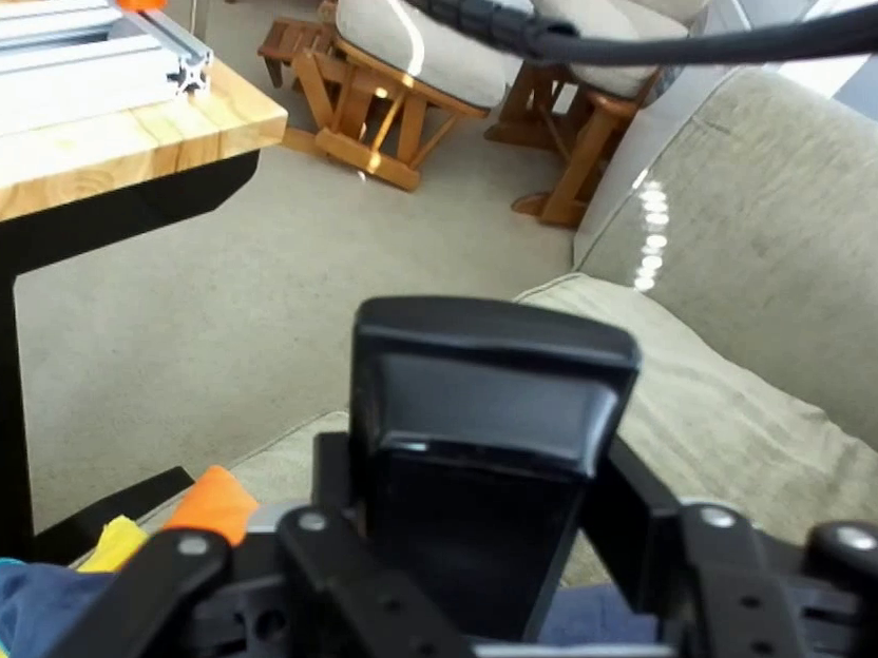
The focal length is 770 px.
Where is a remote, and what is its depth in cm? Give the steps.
Pixel: (466, 544)
Opposite edges: (351, 440), (590, 488)
Size in pixels = √((590 - 351)² + (488 - 440)²) = 244 px
Real size ≈ 4.5 cm
Depth = focal length × real size / size in pixels = 770 × 4.5 / 244 = 14.2 cm
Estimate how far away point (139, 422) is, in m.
1.316
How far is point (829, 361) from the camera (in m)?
1.082
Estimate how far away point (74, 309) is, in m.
1.469
